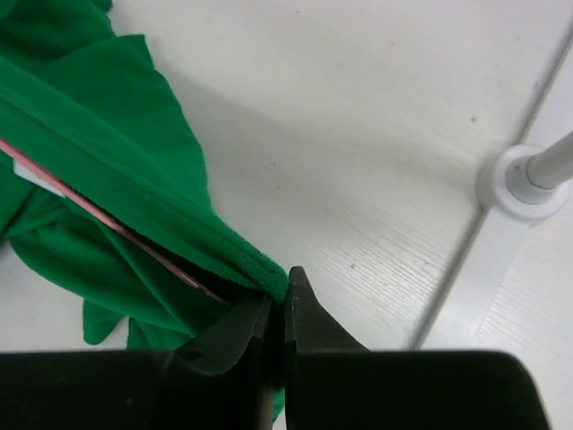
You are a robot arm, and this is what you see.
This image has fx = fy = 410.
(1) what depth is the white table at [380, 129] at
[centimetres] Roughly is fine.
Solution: 33 centimetres
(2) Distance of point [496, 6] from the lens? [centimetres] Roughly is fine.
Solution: 34 centimetres
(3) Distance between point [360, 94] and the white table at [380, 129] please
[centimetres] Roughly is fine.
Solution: 3 centimetres
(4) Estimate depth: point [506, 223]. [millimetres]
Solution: 287 millimetres
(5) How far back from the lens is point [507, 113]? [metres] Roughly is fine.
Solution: 0.32 metres
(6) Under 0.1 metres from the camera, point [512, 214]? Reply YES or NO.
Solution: NO
